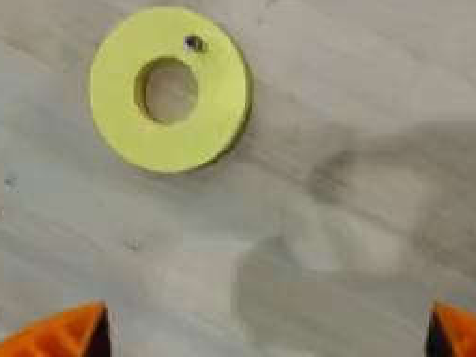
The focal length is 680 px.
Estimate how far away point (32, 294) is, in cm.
42.7
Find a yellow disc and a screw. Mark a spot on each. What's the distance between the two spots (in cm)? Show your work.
Yellow disc: pixel (170, 88), depth ≈ 38.9 cm
Screw: pixel (191, 40), depth ≈ 36.3 cm
Offset in the image plane ≈ 2.3 cm
Depth offset = 38.9 - 36.3 = 2.6 cm
Straight-line distance = sqrt(offset in the image plane^2 + depth offset^2) = sqrt(2.3^2 + 2.6^2) = 3.5 cm
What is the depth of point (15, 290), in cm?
42.8
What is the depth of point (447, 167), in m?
0.376
